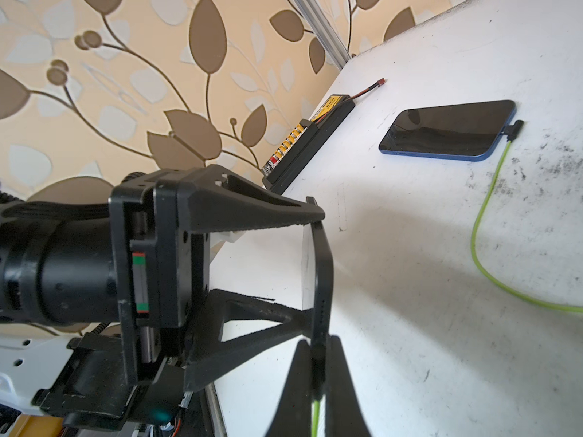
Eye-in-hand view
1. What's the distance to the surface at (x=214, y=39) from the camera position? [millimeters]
approx. 584 millimeters
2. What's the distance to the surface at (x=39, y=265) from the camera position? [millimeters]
approx. 136 millimeters
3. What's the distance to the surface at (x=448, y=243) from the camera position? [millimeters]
approx. 211 millimeters
